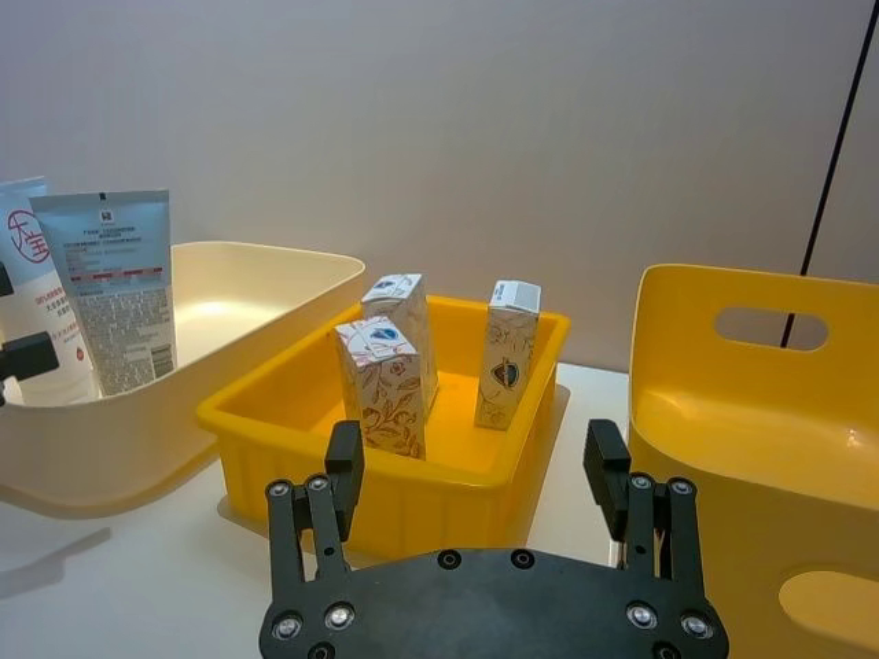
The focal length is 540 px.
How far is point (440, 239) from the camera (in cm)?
53.8
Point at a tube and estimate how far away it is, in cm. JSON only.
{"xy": [107, 239], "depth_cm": 34.9}
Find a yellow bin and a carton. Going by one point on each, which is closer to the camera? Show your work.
Yellow bin: at (771, 426), depth ≈ 42.8 cm
Carton: at (514, 308), depth ≈ 37.1 cm
Comparison: 37.1 < 42.8
Closer to the camera: carton
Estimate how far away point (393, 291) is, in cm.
38.9
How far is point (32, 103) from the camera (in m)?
0.668
